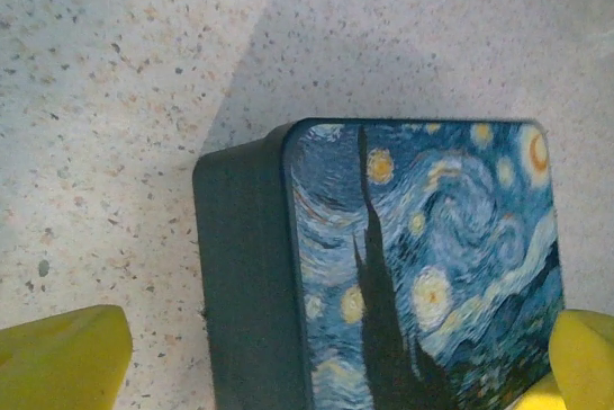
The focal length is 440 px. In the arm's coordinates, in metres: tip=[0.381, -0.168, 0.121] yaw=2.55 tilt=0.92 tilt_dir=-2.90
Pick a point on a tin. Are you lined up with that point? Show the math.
Tin: at (423, 272)
Going straight down, the gripper lands at: (159, 286)
Gap right in the picture ≈ 0.071 m
Gap up in the picture ≈ 0.007 m
Picture right, in the arm's axes = (cos(yaw), sin(yaw)) = (cos(2.55), sin(2.55)) = (-0.830, 0.558)
Picture up, in the arm's axes = (-sin(yaw), cos(yaw)) = (-0.558, -0.830)
Move = gap right × picture right + gap up × picture up = 0.071 × (-0.830, 0.558) + 0.007 × (-0.558, -0.830) = (-0.063, 0.034) m
New position = tip + move = (0.381, -0.168) + (-0.063, 0.034) = (0.318, -0.134) m
Length of the move = √((-0.063)² + 0.034²) = 0.072 m
Lined up (within 0.02 m)? 0.072 ≥ 0.02, so no
